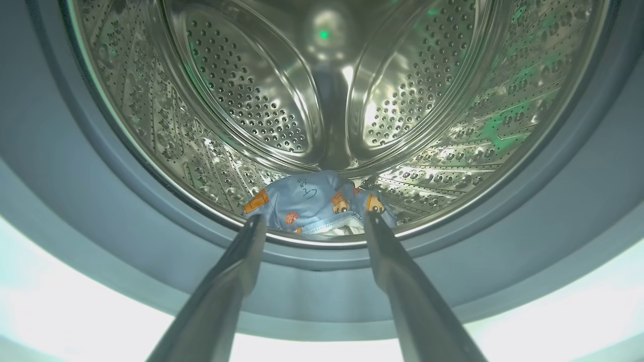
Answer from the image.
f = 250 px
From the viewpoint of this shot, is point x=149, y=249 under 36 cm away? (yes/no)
yes
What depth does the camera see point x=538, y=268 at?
13.5 cm
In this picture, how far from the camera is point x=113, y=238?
14.2 cm
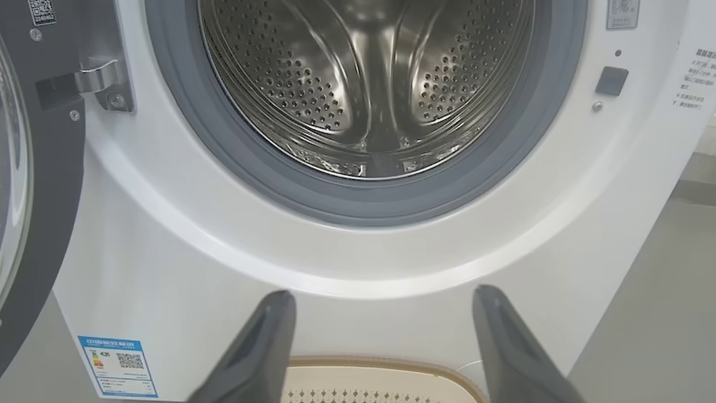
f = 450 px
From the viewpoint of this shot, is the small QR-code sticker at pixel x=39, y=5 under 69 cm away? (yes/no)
yes
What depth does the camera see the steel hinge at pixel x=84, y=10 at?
30.8 cm
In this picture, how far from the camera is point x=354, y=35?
63.2 cm
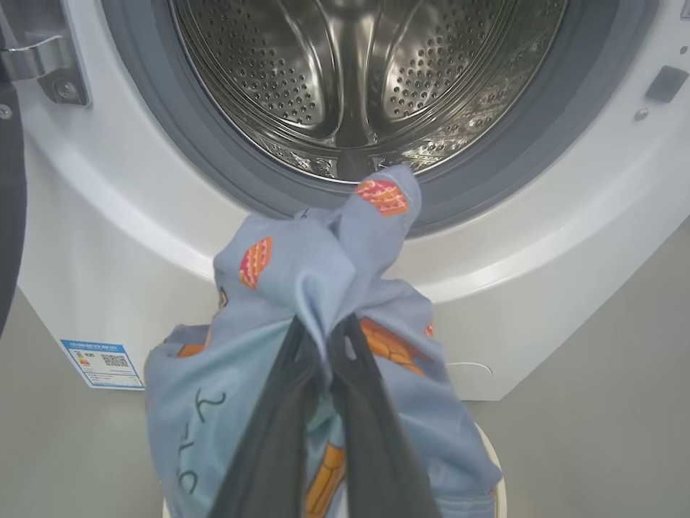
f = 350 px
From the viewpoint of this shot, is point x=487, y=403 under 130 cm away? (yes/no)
yes
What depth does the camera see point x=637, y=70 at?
23.0 cm
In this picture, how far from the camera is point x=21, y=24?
16.3 cm
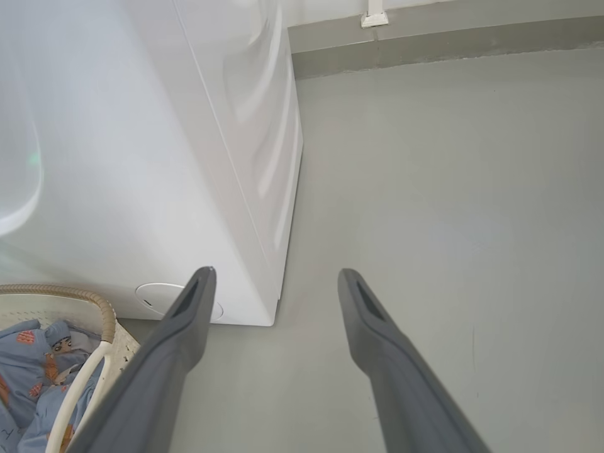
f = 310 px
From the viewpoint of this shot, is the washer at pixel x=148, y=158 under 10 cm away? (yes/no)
no
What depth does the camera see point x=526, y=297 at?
39.7 cm
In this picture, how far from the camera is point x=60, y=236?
27.2 cm
